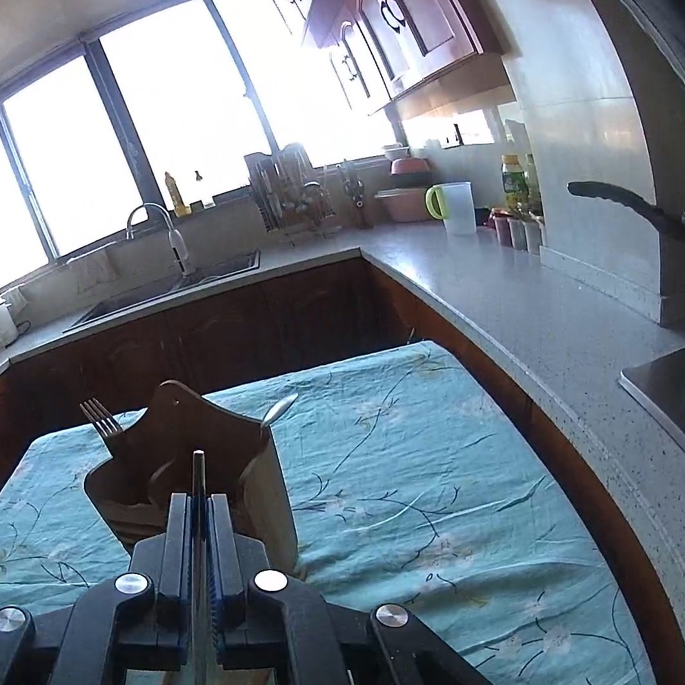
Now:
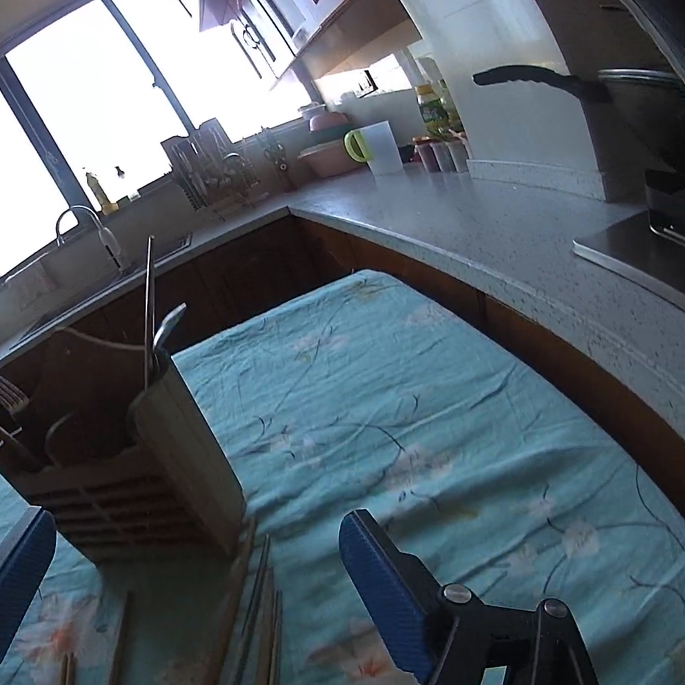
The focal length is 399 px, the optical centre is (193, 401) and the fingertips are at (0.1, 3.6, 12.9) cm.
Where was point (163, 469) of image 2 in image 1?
[253, 528]
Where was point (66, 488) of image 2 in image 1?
[154, 524]
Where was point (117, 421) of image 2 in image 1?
[220, 482]
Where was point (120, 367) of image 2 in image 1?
[225, 430]
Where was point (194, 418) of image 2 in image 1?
[278, 481]
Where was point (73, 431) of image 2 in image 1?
[173, 479]
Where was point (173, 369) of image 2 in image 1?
[273, 439]
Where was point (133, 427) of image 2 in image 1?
[240, 497]
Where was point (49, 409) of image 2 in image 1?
[144, 446]
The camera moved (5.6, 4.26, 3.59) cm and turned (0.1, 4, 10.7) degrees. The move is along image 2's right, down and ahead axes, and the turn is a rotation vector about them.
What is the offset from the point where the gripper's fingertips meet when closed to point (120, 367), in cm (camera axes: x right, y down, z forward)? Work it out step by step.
Same point in image 1: (225, 430)
Lens distortion: small
With the camera's turn undone = (225, 430) rotated by (-0.1, -4, -10.7) degrees = (202, 427)
Disparity in x = 202 - 120 = 82 px
Pixels from centre = 202 - 193 = 9 px
Depth = (focal length × move right - pixels from centre × move ahead) / disparity = (399 × 5.6 - 9 × 3.59) / 82 = (2234.4 - 32.31) / 82 = 2202.09 / 82 = 26.9 cm
Right of the camera = (x - centre x) × depth / focal length = (120 - 193) × 26.9 / 399 = -4.9 cm
Down from the camera = (y - centre y) × depth / focal length = (367 - 401) × 26.9 / 399 = -2.3 cm
Offset = (right, down, depth) - fingertips = (-4.9, -2.3, 26.9) - (0.1, 3.6, 12.9) = (-5.0, -5.9, 14.0) cm
Between the fingers? no
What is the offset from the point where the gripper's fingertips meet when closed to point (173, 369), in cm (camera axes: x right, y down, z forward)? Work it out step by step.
Same point in image 1: (273, 439)
Lens distortion: small
With the camera's turn undone = (273, 439) rotated by (-0.1, -4, -10.7) degrees = (250, 426)
Disparity in x = 250 - 173 = 77 px
Pixels from centre = 250 - 193 = 57 px
Depth = (focal length × move right - pixels from centre × move ahead) / disparity = (399 × 5.6 - 57 × 3.59) / 77 = (2234.4 - 204.63) / 77 = 2029.77 / 77 = 26.4 cm
Right of the camera = (x - centre x) × depth / focal length = (173 - 193) × 26.4 / 399 = -1.3 cm
Down from the camera = (y - centre y) × depth / focal length = (369 - 401) × 26.4 / 399 = -2.1 cm
Offset = (right, down, depth) - fingertips = (-1.3, -2.1, 26.4) - (0.1, 3.6, 12.9) = (-1.4, -5.7, 13.5) cm
Between the fingers? no
